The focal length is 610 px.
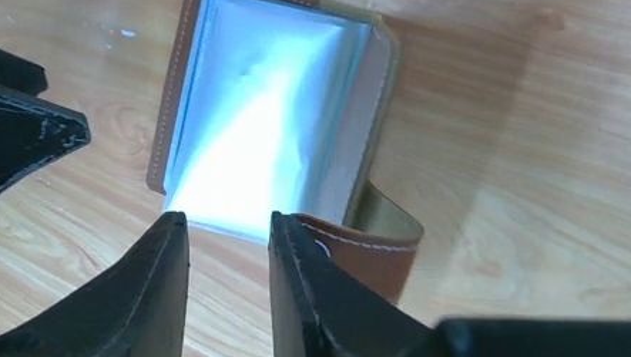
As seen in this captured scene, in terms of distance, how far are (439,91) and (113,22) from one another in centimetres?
15.3

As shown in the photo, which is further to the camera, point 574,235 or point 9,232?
point 9,232

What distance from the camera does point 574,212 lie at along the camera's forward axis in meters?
0.222

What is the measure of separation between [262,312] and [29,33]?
185 millimetres

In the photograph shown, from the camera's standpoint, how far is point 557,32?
21.0 cm

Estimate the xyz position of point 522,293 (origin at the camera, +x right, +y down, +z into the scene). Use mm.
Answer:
(73, 41, 235)

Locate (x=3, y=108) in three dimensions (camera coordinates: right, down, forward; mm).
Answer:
(-106, -24, 194)

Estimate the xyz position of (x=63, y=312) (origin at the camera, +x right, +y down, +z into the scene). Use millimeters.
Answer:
(-35, 19, 81)

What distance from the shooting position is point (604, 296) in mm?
225

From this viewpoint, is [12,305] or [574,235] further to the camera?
[12,305]

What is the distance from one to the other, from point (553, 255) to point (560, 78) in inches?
2.42

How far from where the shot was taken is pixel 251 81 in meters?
0.236

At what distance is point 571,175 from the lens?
0.720 feet

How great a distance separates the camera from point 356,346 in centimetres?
7.1

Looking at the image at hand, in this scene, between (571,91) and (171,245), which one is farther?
(571,91)

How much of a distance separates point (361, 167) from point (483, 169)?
44mm

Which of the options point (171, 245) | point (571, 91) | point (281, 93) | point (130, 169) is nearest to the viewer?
point (171, 245)

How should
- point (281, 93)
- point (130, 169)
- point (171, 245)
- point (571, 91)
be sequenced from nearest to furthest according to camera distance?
point (171, 245), point (571, 91), point (281, 93), point (130, 169)

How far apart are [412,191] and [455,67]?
0.161ft

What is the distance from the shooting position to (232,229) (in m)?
0.251

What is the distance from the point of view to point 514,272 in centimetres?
23.4

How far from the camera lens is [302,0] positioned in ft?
0.784

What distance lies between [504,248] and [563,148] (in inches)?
1.63
